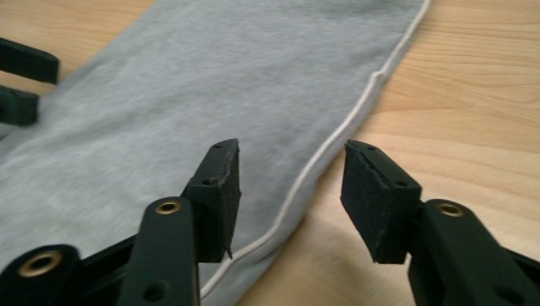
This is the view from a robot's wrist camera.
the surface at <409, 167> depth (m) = 0.137
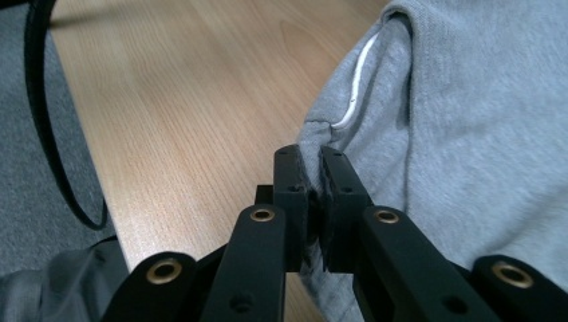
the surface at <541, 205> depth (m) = 0.128
